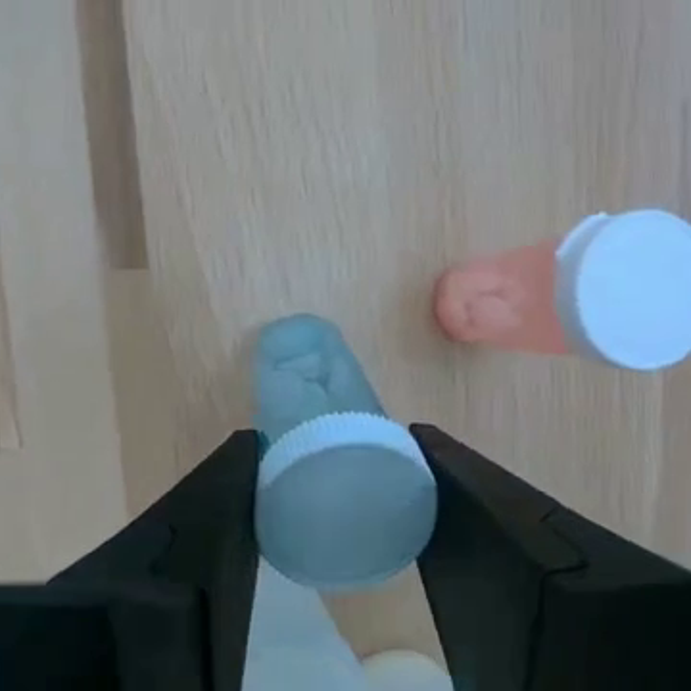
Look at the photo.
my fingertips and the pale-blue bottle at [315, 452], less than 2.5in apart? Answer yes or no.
Yes.
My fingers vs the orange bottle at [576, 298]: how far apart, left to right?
Right: 39mm.
